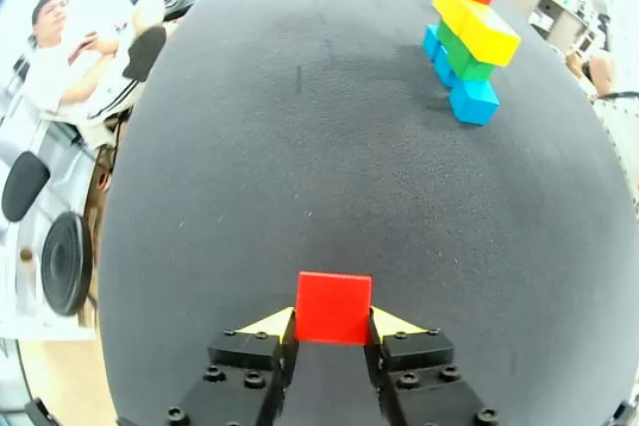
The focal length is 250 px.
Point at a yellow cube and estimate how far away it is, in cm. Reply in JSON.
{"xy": [489, 38], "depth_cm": 10.9}
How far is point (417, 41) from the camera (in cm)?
22.2
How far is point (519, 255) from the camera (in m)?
0.15
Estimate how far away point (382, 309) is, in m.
0.14
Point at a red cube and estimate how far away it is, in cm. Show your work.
Location: (333, 305)
Opposite edges: (295, 305), (369, 311)
Size in pixels = sqrt((369 - 295)^2 + (311 - 305)^2) = 74 px
Actual size: about 3.1 cm
Distance from the camera = focal length * actual size / size in pixels = 250 * 3.1 / 74 = 10.5 cm
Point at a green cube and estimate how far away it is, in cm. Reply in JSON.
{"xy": [470, 70], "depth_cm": 14.9}
